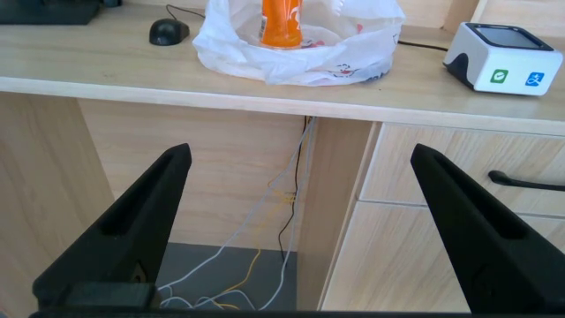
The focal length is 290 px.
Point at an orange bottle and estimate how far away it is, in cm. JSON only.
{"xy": [281, 32], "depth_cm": 42.2}
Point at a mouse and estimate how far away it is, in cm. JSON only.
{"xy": [169, 31], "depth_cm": 46.7}
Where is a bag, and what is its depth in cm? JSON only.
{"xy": [350, 26], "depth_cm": 48.8}
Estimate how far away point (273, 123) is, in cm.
85.1
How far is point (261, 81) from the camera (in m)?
0.37
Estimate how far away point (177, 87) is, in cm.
35.4
